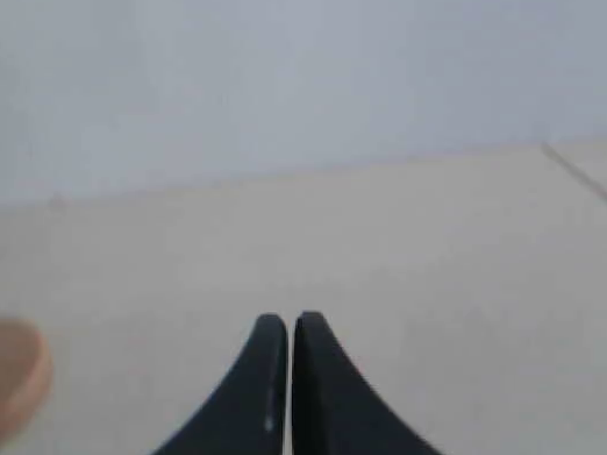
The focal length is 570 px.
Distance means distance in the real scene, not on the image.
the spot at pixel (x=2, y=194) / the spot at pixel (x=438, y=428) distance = 54.9cm
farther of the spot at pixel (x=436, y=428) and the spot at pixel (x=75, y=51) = the spot at pixel (x=75, y=51)
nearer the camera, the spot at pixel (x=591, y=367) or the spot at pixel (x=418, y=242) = the spot at pixel (x=591, y=367)
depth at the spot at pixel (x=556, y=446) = 33.7cm
